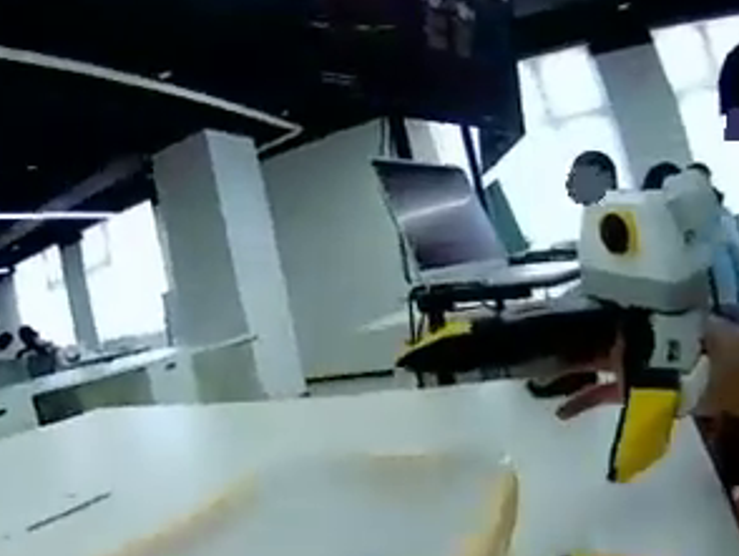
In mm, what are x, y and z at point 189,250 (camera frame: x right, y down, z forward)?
(-1470, -242, 4205)

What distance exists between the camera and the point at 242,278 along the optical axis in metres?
4.064

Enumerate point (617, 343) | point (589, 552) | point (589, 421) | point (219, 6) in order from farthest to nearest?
point (219, 6) > point (589, 421) > point (617, 343) > point (589, 552)

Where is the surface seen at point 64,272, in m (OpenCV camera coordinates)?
(-3.055, -0.097, 4.734)

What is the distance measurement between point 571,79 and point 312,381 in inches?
143.37

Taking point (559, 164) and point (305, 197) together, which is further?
point (305, 197)

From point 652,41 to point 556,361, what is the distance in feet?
15.676

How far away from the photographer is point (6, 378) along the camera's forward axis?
2.981 m

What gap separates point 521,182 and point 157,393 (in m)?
3.361

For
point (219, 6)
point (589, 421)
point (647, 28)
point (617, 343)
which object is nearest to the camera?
point (617, 343)

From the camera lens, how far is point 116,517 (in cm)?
39.7

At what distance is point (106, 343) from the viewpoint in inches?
189.87

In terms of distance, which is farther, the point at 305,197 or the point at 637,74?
the point at 305,197

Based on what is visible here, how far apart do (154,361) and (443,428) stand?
2.525m

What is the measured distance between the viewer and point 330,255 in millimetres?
4865

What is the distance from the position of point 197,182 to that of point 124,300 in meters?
1.619

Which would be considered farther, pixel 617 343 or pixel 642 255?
pixel 617 343

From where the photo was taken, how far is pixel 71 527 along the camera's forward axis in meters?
0.375

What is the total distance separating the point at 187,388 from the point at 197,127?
2375mm

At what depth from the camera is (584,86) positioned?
13.532ft

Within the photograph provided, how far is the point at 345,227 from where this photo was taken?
15.827 ft

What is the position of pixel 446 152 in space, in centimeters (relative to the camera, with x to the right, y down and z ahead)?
(69.4, -109.1, 454.0)

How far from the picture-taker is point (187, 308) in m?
4.256
